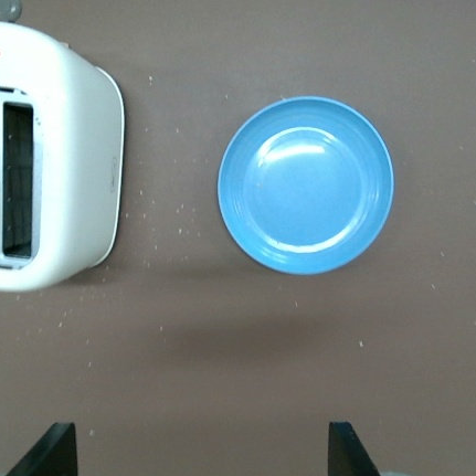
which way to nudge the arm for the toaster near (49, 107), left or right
In the photo, the toaster is found to the left of the gripper.
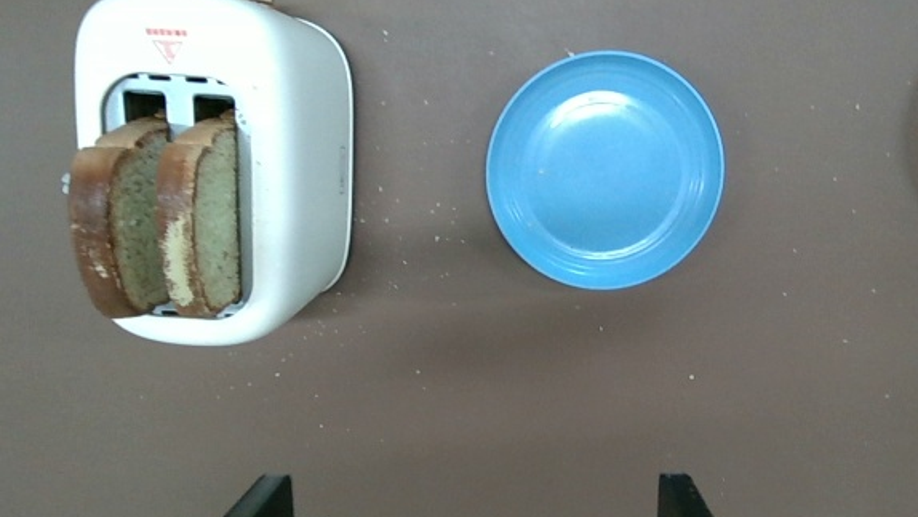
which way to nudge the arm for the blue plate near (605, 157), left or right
In the photo, the blue plate is found to the right of the gripper.
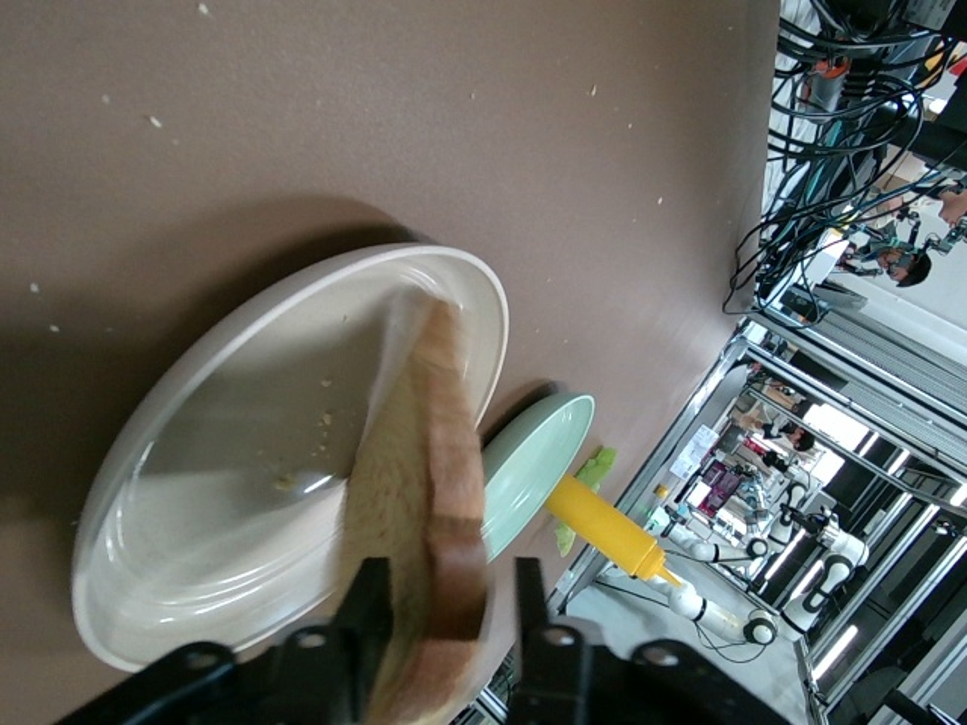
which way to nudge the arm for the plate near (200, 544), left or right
In the photo, the plate near (200, 544) is found to the left of the gripper.
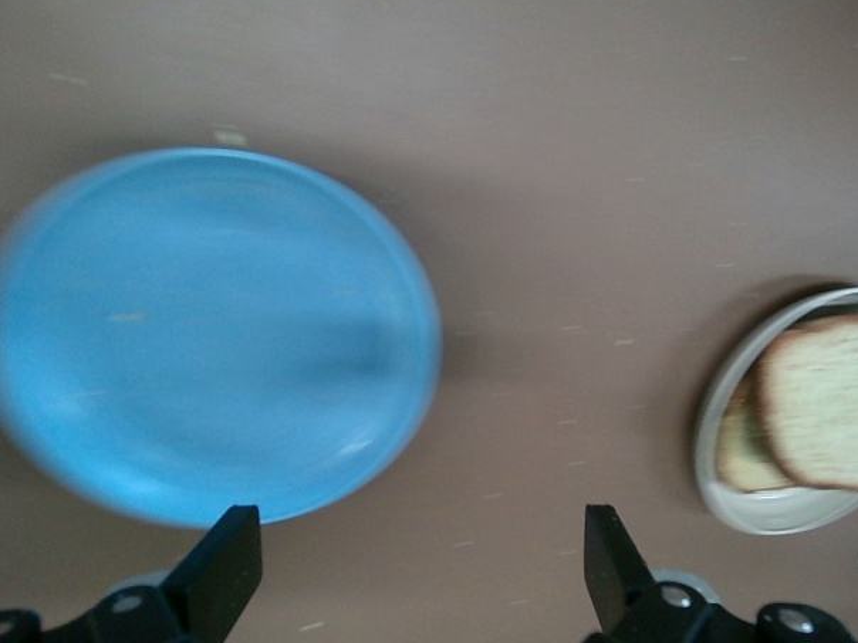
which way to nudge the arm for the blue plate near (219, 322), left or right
In the photo, the blue plate is found to the left of the gripper.
